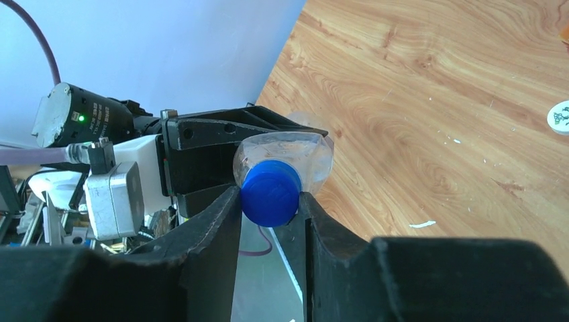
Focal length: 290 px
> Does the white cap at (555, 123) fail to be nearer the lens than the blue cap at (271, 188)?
yes
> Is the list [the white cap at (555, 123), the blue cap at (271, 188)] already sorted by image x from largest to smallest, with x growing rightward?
yes
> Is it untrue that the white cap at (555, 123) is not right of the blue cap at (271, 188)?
yes
